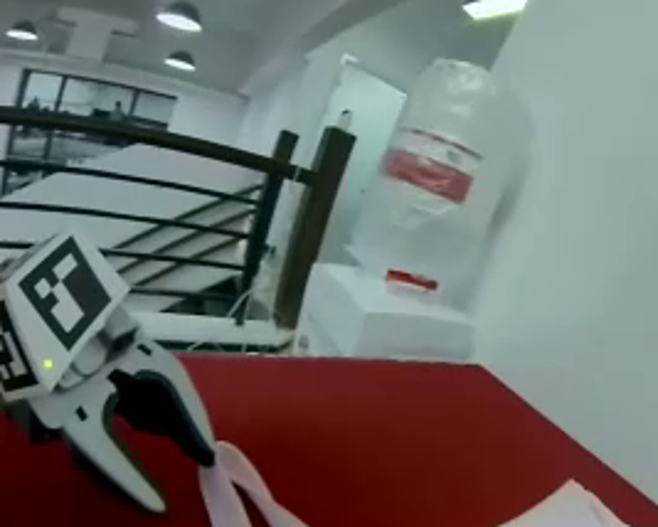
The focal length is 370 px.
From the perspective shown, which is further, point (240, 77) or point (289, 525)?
point (240, 77)

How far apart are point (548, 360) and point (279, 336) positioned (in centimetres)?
168.5

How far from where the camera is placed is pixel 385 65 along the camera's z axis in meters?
3.969

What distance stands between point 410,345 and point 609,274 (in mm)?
398

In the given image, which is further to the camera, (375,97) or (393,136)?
(375,97)

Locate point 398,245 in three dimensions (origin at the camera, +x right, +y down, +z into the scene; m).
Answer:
(0.125, -0.037, 0.717)

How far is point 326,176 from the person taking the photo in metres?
2.095

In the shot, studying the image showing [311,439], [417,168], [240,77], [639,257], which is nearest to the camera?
[311,439]

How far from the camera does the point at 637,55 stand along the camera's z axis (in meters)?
0.575

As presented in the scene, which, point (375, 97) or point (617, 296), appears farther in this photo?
point (375, 97)

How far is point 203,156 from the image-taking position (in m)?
1.979

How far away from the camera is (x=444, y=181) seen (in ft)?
2.202

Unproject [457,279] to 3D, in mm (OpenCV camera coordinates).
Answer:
(256, 25, 750)

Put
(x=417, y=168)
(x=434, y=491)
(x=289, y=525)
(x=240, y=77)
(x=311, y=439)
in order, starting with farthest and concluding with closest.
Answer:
(x=240, y=77), (x=417, y=168), (x=311, y=439), (x=434, y=491), (x=289, y=525)

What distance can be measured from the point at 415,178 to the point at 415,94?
17.7 cm

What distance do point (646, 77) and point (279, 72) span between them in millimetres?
4509

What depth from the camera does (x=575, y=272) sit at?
1.915 ft

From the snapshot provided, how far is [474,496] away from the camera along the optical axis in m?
0.335

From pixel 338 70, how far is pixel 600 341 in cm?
412.4

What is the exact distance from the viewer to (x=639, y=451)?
0.375 m

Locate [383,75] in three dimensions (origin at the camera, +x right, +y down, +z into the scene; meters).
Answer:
(0.442, -2.016, 4.099)

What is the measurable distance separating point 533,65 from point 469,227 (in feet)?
1.641

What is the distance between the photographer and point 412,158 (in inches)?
27.40
